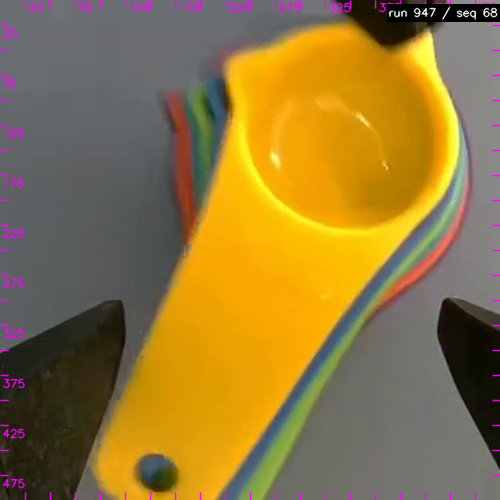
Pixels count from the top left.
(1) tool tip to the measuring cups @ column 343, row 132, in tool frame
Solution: Right 12mm / up 44mm / forward 18mm.
